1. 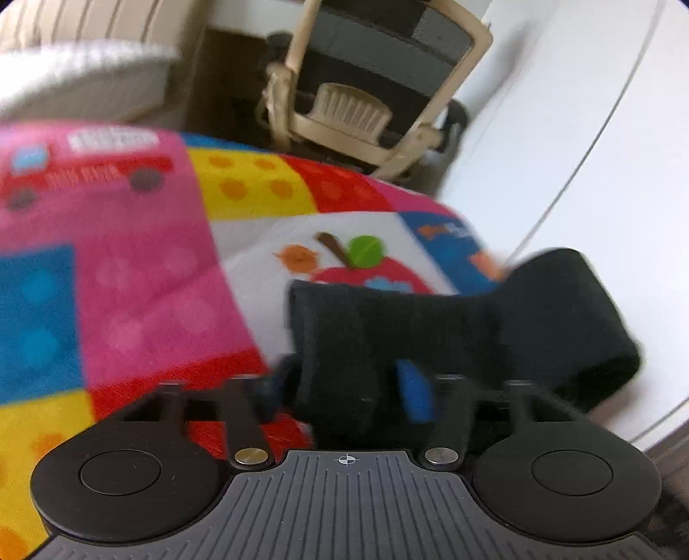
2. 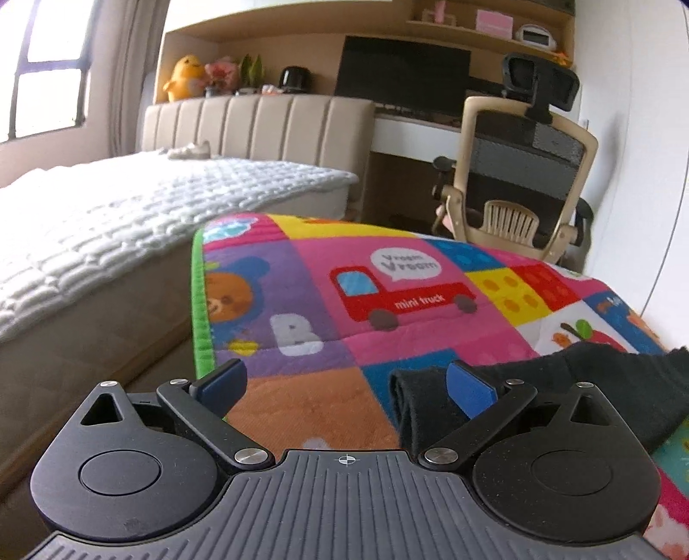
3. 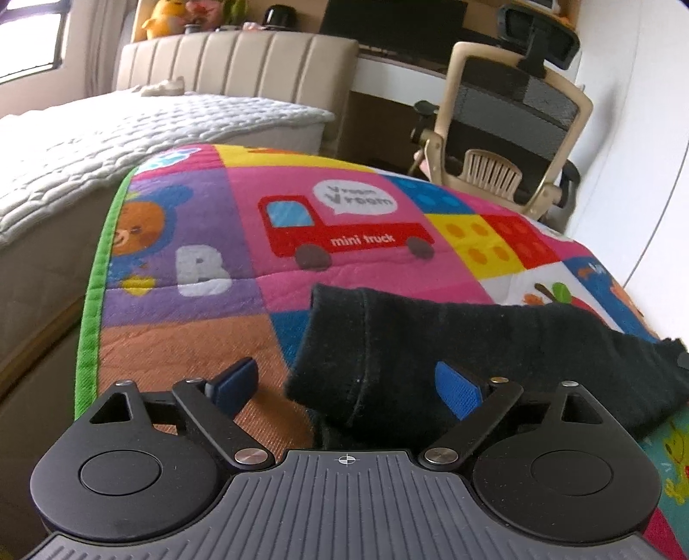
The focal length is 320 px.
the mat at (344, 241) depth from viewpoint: 25cm
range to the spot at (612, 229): 62cm
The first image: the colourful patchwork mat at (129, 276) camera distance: 16cm
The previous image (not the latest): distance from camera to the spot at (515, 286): 37cm
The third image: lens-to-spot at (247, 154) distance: 33cm
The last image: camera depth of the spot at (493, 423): 7cm
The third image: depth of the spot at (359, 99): 128cm
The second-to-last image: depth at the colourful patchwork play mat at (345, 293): 29cm
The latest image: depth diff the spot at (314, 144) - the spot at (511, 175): 23cm
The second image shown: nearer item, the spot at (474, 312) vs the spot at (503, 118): The spot at (474, 312)
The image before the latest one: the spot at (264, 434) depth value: 16cm
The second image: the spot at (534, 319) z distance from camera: 32cm
